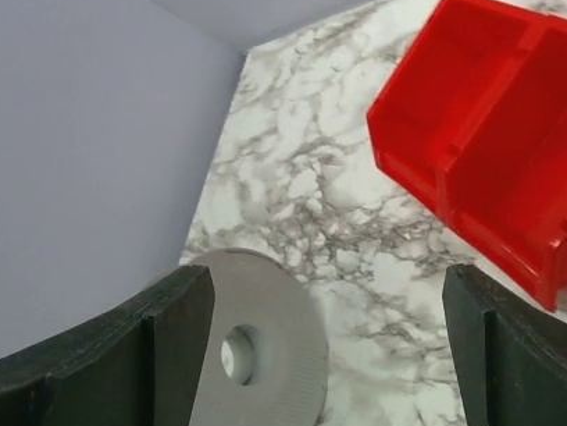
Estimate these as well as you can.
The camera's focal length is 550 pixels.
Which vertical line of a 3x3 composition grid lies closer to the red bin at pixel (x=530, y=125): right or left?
Right
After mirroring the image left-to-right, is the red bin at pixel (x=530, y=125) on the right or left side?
Left
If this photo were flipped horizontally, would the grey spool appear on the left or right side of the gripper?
Right
